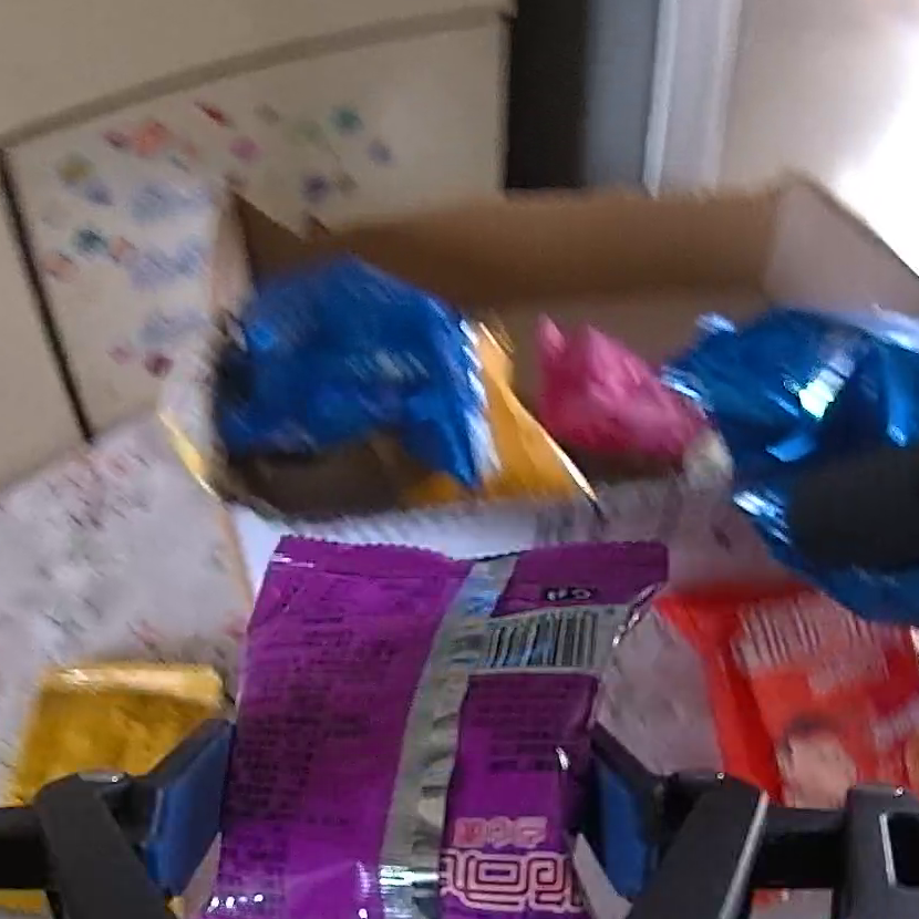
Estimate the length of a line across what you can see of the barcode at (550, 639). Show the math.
True size: about 2.0 cm
Edges: (491, 639), (601, 639)
Size in the image = 601 - 491 = 110 px
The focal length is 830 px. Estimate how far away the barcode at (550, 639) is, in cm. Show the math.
Distance from the camera = focal length * true size / size in the image = 830 * 2.0 / 110 = 15.1 cm
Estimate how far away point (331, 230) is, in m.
0.36
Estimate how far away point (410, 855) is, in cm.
12.1
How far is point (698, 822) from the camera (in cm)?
8.7
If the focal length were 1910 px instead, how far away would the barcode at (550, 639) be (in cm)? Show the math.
Distance from the camera = focal length * true size / size in the image = 1910 * 2.0 / 110 = 34.7 cm
